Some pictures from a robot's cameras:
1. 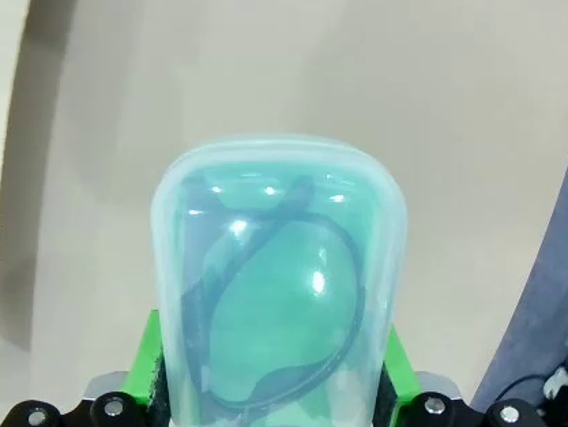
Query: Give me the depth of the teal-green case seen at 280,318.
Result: 11.1 cm
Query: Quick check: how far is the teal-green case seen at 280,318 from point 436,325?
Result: 25.2 cm
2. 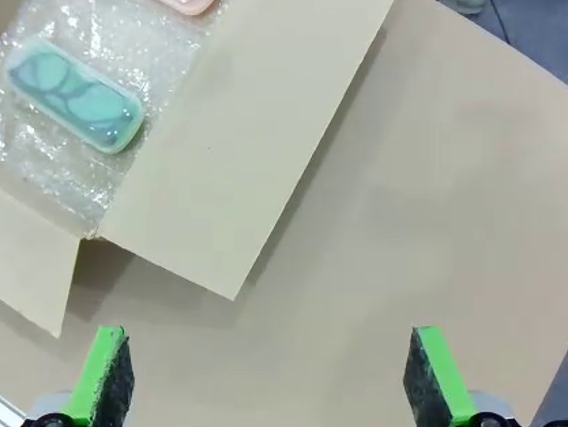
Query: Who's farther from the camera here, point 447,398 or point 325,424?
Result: point 325,424
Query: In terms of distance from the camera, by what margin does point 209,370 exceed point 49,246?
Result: 9.1 cm
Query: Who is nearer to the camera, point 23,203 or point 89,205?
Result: point 23,203
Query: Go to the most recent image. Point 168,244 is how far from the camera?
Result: 38.5 cm
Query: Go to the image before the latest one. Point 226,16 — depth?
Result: 26.7 cm
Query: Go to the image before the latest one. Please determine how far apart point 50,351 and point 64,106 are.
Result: 17.4 cm
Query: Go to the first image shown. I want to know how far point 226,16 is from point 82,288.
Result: 19.7 cm
